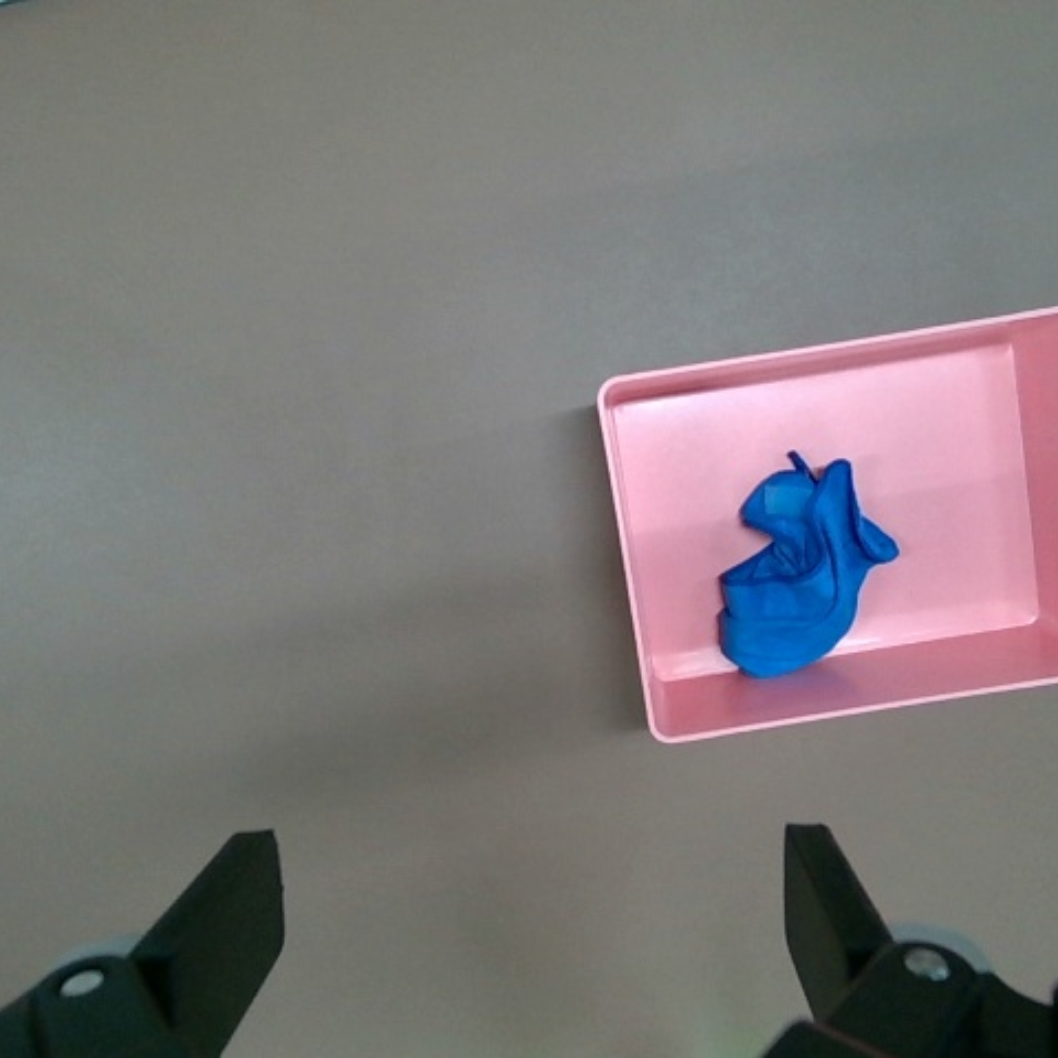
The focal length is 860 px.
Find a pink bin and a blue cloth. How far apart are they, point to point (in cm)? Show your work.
Pink bin: at (973, 428), depth ≈ 62.5 cm
Blue cloth: at (792, 596), depth ≈ 61.5 cm
Offset in the image plane ≈ 18.3 cm
Depth offset = 62.5 - 61.5 = 1.0 cm
Distance = √(offset in the image plane² + depth offset²) = √(18.3² + 1.0²) = 18.3 cm
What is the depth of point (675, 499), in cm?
63.7
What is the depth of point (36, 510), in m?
0.642
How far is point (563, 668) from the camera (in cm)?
65.3
